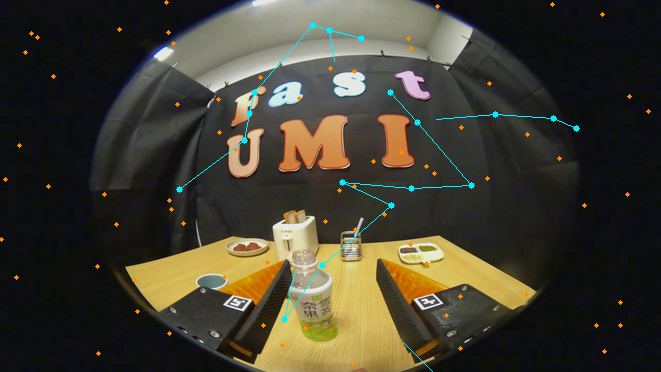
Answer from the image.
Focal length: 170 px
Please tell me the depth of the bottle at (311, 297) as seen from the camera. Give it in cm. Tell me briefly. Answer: It's 16.2 cm away.
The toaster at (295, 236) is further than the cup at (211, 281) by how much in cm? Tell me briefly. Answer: The toaster at (295, 236) is 25.6 cm farther back.
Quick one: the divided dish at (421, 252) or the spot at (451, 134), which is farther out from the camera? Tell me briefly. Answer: I'd go with the spot at (451, 134).
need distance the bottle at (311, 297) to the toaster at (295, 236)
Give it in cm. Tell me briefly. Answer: Close to 34.5 cm.
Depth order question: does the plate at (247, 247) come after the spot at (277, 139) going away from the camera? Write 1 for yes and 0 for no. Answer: 0
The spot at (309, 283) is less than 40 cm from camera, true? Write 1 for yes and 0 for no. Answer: 1
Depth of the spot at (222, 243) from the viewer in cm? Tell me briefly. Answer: 67.8 cm.
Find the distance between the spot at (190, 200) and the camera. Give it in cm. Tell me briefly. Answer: Depth: 90.8 cm.
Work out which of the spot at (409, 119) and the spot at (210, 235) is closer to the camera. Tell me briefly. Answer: The spot at (409, 119) sits closer.
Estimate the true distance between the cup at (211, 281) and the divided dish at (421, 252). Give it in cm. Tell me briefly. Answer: approx 60.1 cm
